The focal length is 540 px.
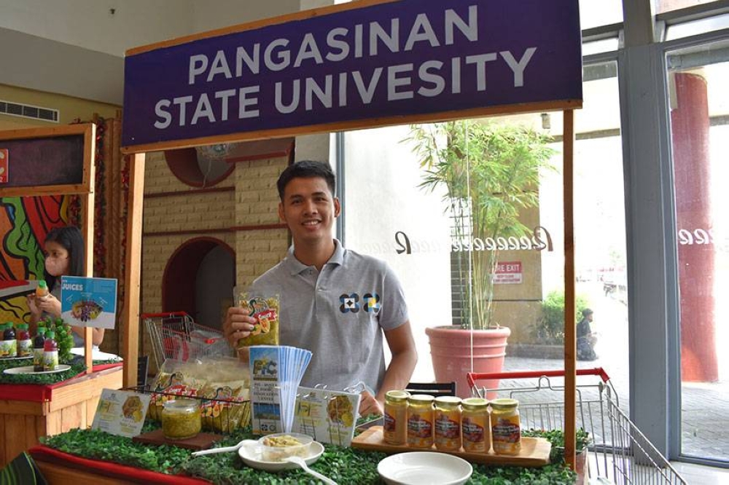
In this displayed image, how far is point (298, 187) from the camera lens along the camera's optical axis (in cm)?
231

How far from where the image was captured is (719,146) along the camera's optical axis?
412 centimetres

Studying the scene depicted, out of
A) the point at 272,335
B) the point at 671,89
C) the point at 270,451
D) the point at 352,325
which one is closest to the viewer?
the point at 270,451

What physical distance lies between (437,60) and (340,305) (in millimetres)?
1141

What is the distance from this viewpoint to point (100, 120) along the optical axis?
284 inches

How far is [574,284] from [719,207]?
131 inches

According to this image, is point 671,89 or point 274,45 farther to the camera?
point 671,89

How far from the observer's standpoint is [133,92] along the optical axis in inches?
83.4

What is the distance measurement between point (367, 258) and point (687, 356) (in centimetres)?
304

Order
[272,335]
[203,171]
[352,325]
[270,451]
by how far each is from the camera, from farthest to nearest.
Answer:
[203,171] > [352,325] > [272,335] > [270,451]

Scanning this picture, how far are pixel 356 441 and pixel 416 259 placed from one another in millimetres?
3638

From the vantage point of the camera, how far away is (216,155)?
6.99m

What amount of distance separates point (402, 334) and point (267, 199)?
3899 mm

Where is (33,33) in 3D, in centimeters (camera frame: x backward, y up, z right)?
(-588, 227, -360)

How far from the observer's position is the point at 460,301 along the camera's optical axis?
16.3ft

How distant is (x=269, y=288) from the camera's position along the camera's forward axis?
8.05 ft

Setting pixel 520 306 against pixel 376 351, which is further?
pixel 520 306

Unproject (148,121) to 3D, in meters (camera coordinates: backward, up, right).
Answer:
(-2.08, 0.47, -0.83)

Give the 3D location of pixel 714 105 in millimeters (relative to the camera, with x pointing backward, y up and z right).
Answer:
(-4160, 1051, 2687)

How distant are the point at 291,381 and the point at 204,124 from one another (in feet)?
3.21

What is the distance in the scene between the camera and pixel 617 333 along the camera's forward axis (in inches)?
172

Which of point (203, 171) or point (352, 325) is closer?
point (352, 325)

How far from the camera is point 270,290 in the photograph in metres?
2.45
